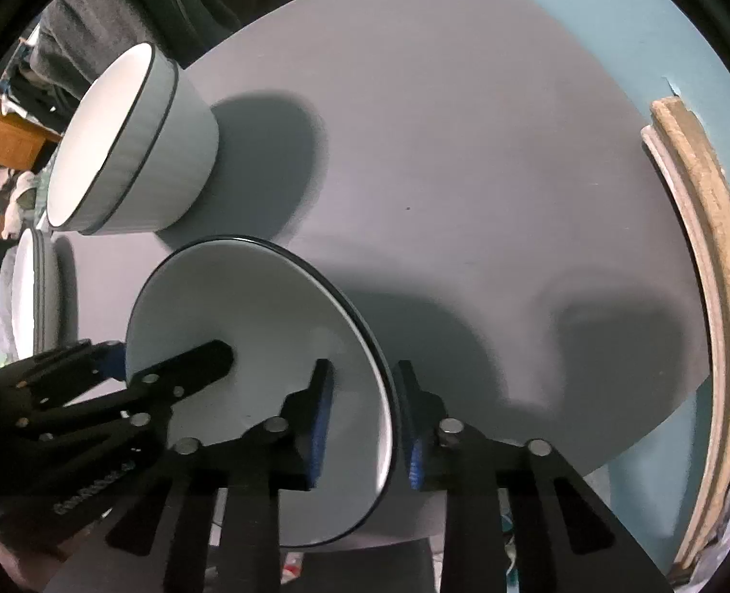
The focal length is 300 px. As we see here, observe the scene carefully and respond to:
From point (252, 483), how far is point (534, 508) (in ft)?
0.227

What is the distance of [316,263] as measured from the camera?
13.6 cm

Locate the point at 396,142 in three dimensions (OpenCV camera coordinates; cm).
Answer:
(1.5, -7.4, 12.9)

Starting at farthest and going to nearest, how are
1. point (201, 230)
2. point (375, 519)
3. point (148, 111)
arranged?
point (201, 230), point (375, 519), point (148, 111)

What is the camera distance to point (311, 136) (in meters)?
0.139

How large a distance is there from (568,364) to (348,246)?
0.117 metres

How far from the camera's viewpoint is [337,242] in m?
0.134

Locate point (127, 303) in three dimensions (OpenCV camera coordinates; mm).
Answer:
(-178, 6, 169)

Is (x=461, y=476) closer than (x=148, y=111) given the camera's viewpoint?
Yes

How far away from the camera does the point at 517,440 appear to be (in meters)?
0.114

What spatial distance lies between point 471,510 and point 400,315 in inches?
3.45

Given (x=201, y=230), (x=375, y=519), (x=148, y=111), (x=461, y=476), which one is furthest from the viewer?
(x=201, y=230)

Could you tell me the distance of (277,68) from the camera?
0.479ft

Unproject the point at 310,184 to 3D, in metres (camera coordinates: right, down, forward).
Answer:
(-0.027, -0.055, 0.138)

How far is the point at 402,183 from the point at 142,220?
14.7 cm

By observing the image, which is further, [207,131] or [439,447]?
[207,131]

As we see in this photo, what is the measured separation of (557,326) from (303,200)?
0.134m

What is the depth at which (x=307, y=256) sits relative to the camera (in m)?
0.138

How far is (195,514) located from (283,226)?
0.418ft

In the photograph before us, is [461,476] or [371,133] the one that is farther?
[371,133]

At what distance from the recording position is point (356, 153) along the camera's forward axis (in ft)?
0.437

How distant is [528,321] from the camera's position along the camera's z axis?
115 millimetres

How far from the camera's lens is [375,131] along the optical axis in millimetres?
131
